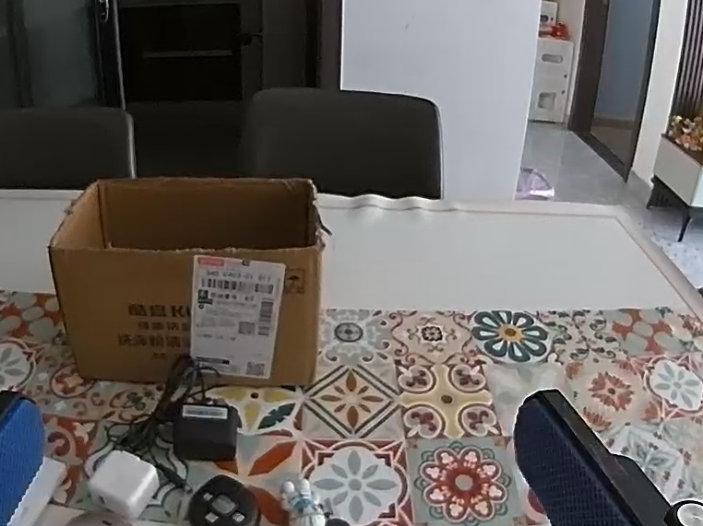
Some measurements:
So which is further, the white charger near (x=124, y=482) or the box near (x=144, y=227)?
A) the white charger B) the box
B) the box
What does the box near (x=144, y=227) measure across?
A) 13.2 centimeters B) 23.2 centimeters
B) 23.2 centimeters
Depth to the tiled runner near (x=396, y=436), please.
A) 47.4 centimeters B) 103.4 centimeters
A) 47.4 centimeters
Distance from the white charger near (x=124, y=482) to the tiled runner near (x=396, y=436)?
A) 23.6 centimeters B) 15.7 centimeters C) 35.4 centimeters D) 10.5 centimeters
A) 23.6 centimeters
